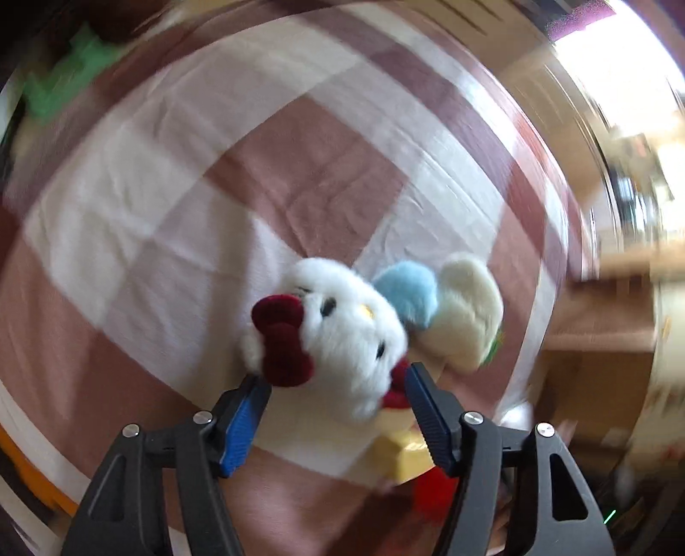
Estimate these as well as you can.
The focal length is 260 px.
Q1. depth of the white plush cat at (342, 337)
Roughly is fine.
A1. about 4 inches

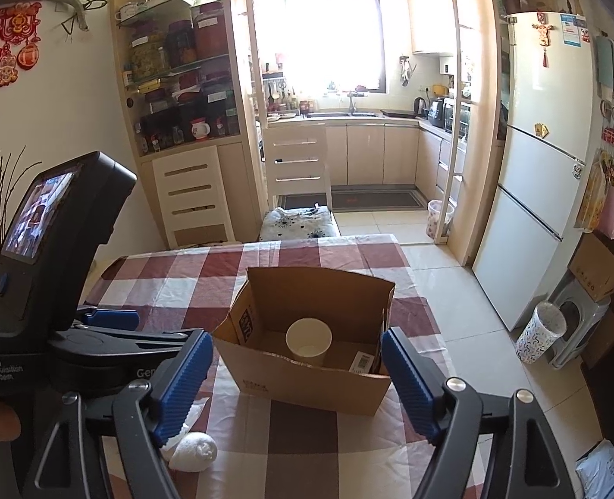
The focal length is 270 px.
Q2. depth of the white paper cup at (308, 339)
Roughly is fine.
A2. about 16 inches

